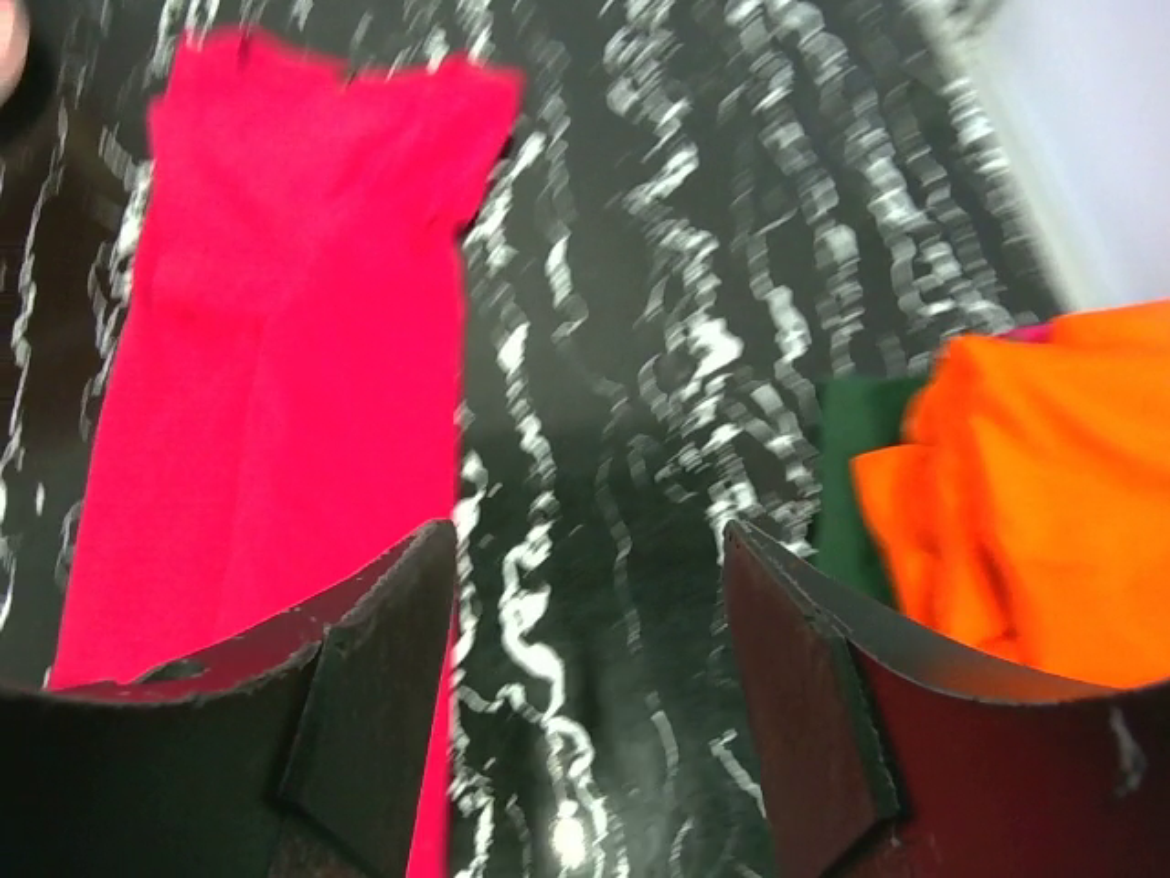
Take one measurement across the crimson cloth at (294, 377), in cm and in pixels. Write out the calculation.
Actual size: about 19.4 cm
Edges: (119, 347), (456, 406)
Apparent size = sqrt((456 - 119)^2 + (406 - 347)^2) = 342 px
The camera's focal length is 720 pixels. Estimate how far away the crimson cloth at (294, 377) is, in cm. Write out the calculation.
Depth = focal length * actual size / apparent size = 720 * 19.4 / 342 = 40.8 cm
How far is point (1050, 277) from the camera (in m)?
0.499
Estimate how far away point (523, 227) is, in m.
0.472
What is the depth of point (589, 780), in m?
0.345
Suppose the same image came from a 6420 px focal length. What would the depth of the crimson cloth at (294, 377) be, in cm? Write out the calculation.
Depth = focal length * actual size / apparent size = 6420 * 19.4 / 342 = 364.2 cm
